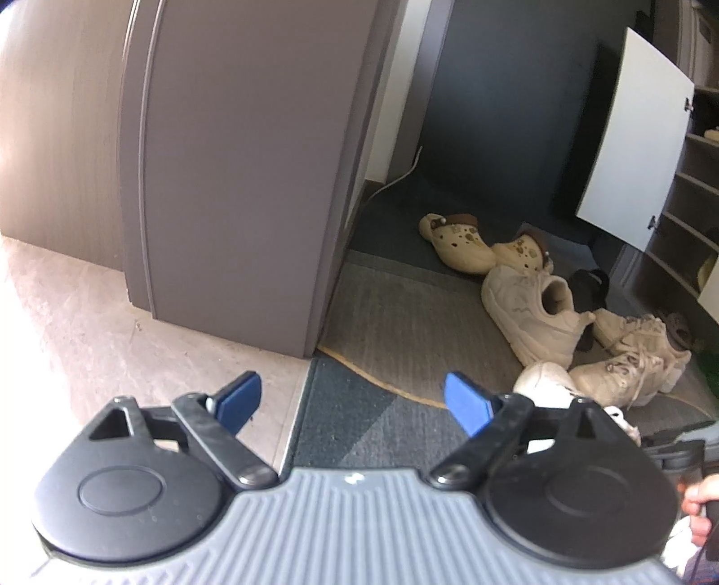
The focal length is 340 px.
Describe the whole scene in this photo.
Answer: The photo shows an entryway where several pairs of shoes are left on a grey floor. A cabinet with shelves stands on the right with a white door hanging open, and a tall grey-brown panel stands on the left. The dark gripper with blue tips fills the foreground, and part of a hand shows at the right edge.
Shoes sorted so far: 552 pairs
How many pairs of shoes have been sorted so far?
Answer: So far, 552 pairs of shoes have been sorted.
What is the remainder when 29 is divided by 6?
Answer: Five
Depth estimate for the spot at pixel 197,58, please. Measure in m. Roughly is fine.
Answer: 0.23 m
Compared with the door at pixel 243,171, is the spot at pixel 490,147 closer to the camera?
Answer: no
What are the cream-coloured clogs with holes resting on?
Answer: The clogs are resting on the dark grey floor.
